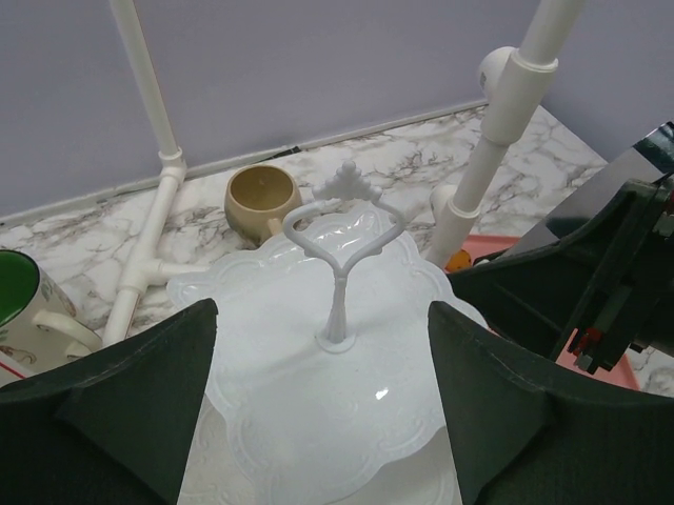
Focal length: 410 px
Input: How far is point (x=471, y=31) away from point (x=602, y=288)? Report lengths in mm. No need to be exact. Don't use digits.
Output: Six hundred fifty-four millimetres.
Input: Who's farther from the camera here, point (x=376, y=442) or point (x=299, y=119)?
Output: Point (x=299, y=119).
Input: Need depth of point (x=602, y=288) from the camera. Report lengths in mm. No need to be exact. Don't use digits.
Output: One hundred ninety millimetres.
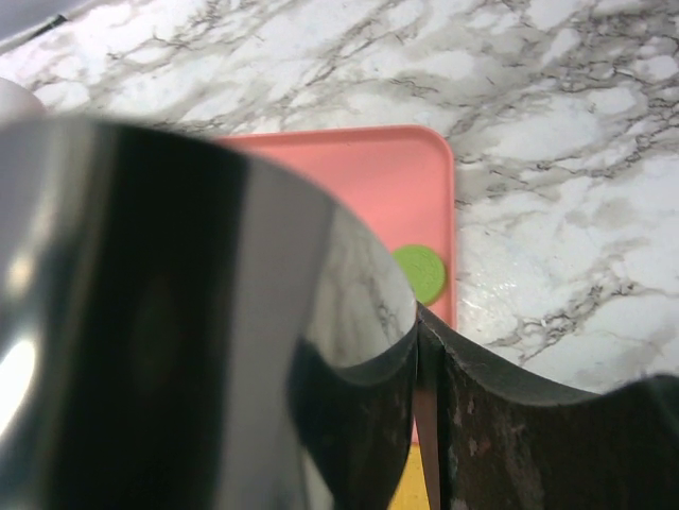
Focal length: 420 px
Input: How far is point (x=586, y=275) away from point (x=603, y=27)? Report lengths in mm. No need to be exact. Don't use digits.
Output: Two hundred nine millimetres.
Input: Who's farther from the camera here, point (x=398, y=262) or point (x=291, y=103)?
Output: Point (x=291, y=103).
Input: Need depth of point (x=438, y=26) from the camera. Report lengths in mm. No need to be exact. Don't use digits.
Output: Three hundred sixty-one millimetres.
